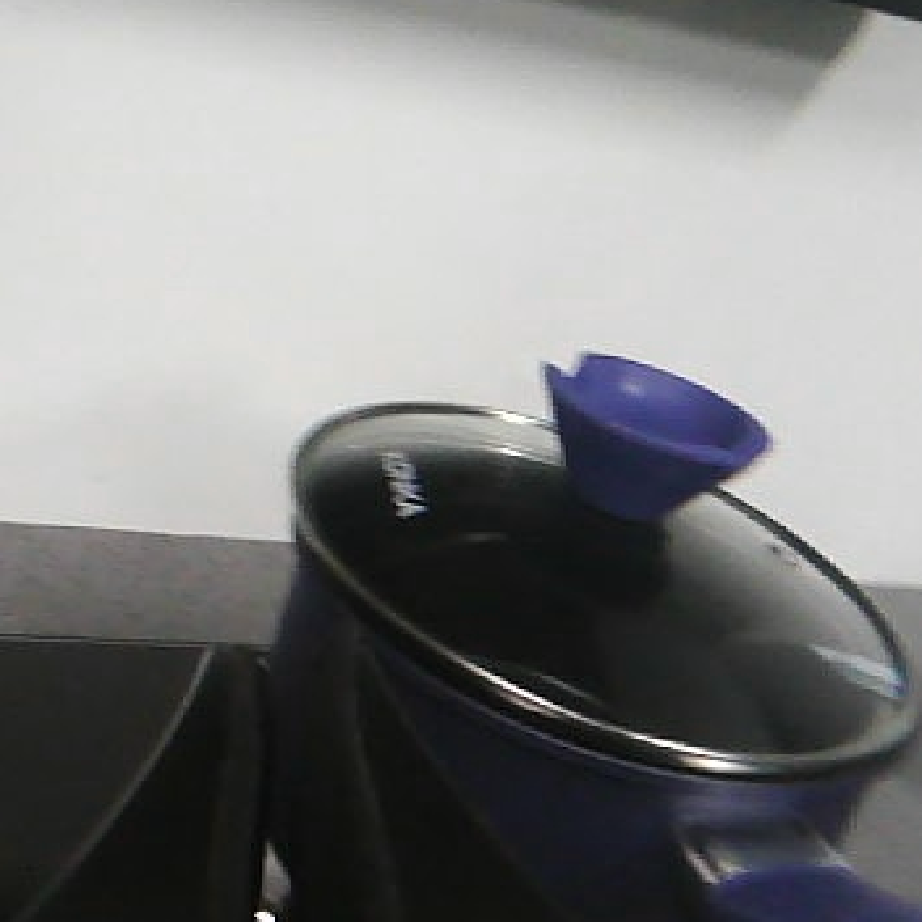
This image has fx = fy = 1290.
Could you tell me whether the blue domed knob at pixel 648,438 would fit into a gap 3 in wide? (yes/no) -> Yes.
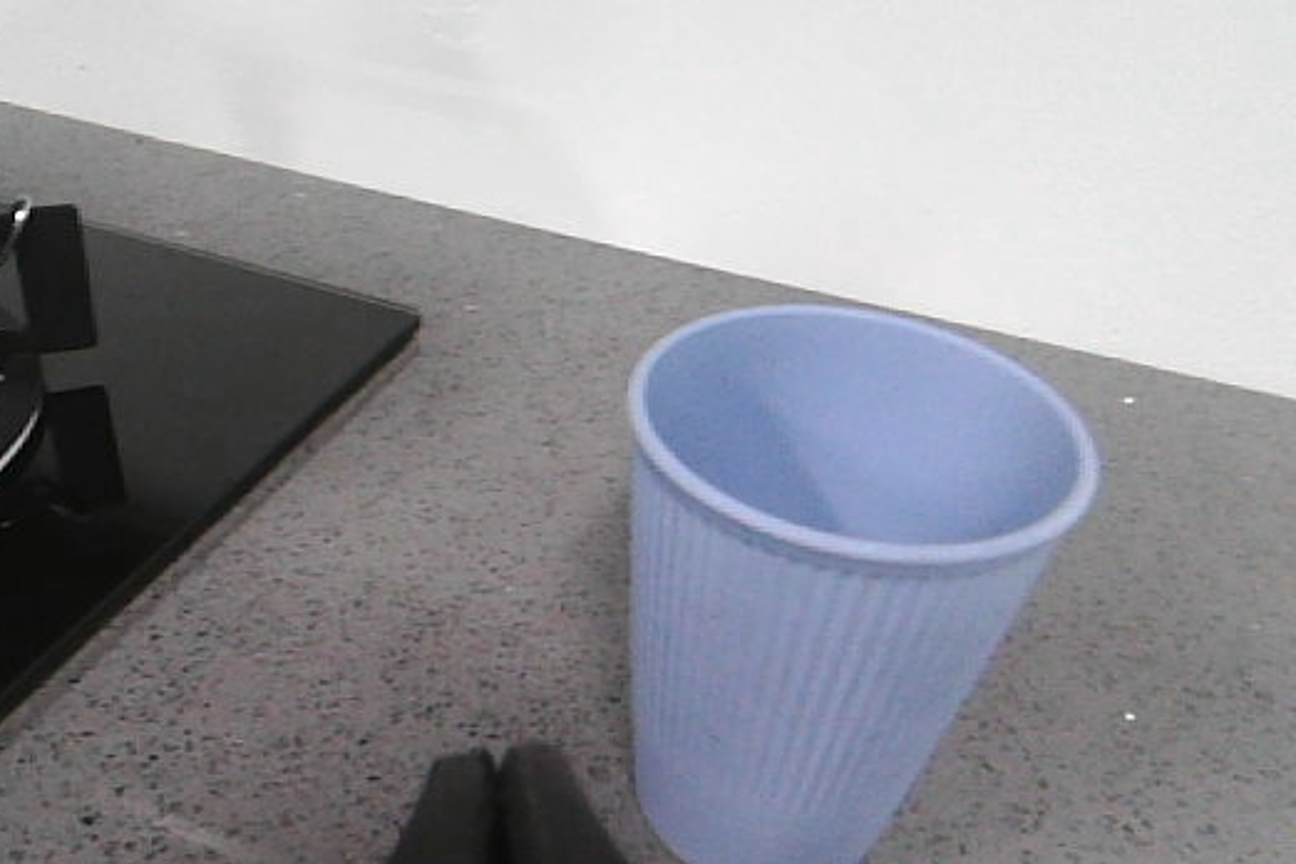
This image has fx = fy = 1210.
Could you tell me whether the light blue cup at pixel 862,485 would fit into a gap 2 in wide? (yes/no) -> No.
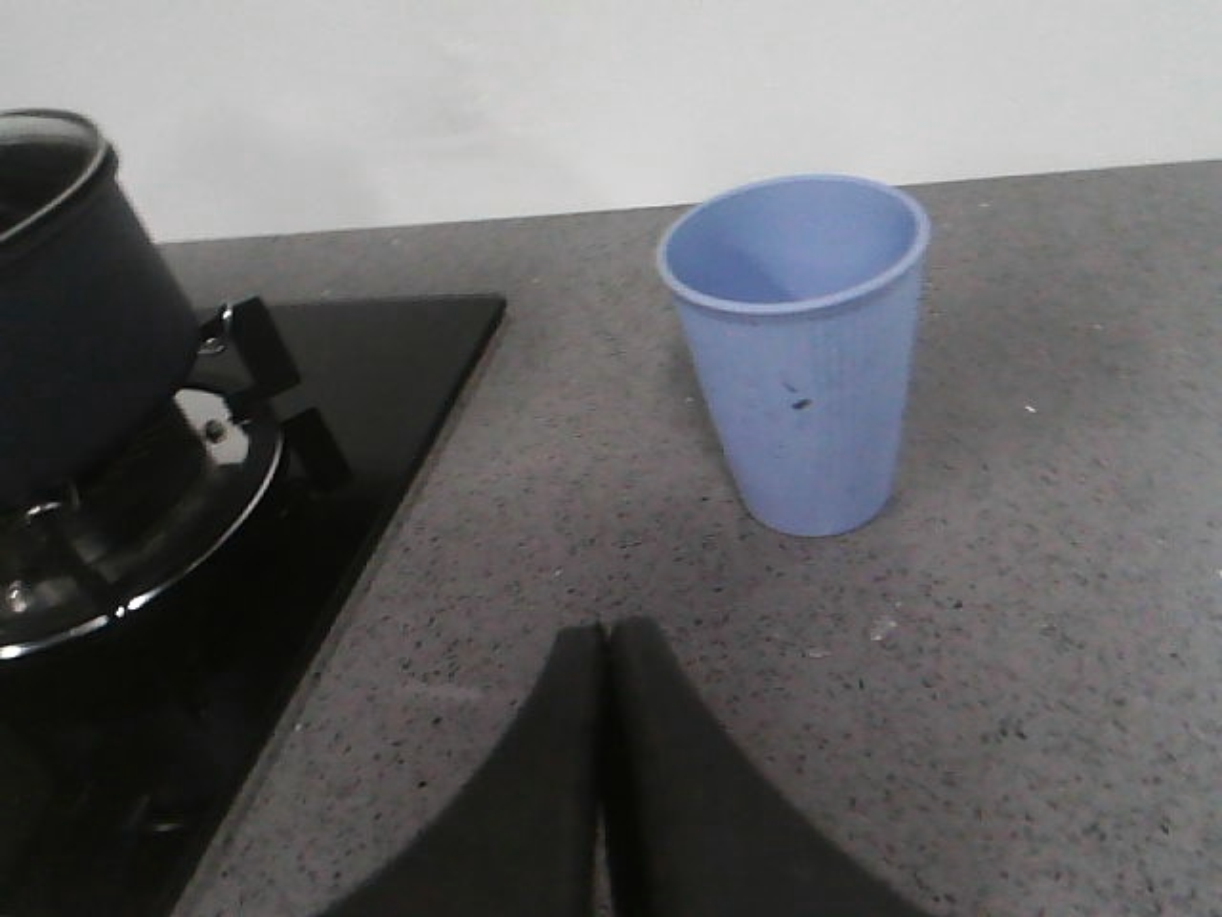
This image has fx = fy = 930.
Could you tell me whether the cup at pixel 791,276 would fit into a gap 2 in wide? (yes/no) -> No.
